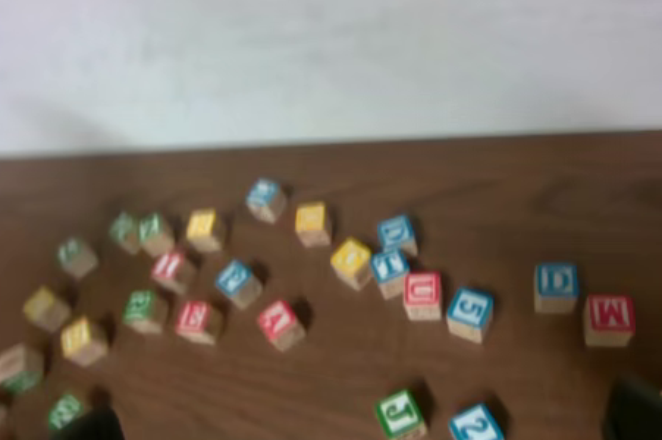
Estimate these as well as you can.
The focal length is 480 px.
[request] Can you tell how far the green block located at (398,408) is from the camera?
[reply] about 36 cm
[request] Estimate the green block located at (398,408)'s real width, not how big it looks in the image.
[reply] about 3 cm
